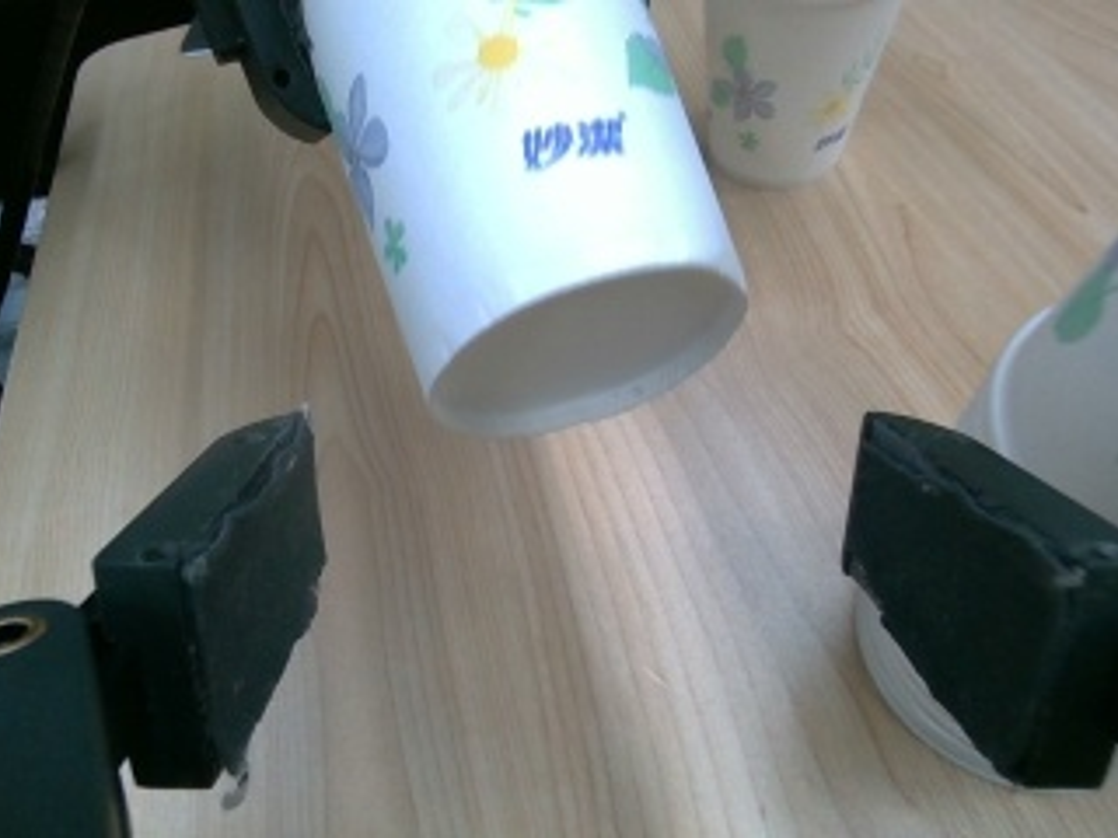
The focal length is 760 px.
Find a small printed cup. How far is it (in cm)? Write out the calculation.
Pixel: (794, 47)
Edges: (710, 94), (864, 94)
Size in pixels = 864 − 710 = 154 px
Actual size ≈ 5.3 cm
Distance = focal length × actual size / size in pixels = 760 × 5.3 / 154 = 26.2 cm
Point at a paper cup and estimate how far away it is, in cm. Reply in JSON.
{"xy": [557, 256], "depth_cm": 9.6}
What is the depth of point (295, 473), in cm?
8.7
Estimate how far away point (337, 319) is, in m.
0.288
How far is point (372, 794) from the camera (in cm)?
19.1
